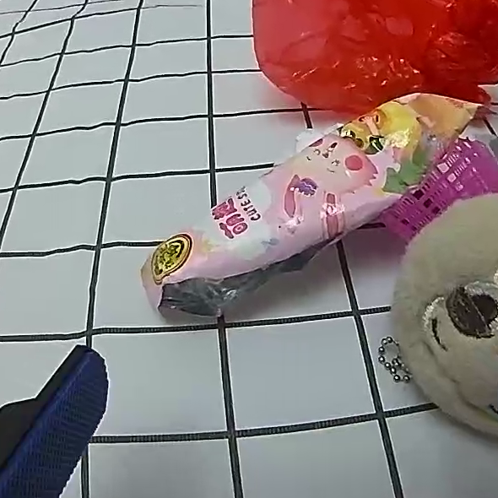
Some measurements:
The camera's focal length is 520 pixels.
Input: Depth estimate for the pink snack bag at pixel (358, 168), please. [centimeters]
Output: 16.7 cm.
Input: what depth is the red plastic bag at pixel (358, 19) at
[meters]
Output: 0.222 m.
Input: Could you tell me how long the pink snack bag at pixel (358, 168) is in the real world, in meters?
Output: 0.118 m.
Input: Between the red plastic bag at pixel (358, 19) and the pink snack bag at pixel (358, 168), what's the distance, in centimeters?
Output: 9.0 cm.
